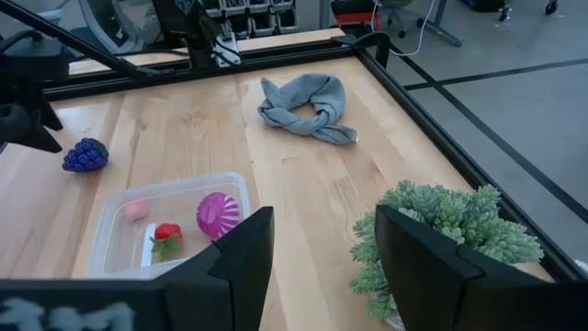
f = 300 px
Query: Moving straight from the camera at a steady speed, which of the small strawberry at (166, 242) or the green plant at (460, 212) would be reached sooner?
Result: the green plant
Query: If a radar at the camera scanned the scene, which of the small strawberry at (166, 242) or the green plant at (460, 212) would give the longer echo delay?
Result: the small strawberry
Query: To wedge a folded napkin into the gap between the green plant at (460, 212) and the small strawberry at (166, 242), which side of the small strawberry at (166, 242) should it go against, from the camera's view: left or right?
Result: right
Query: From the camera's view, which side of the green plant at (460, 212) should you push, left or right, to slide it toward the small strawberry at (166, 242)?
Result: right
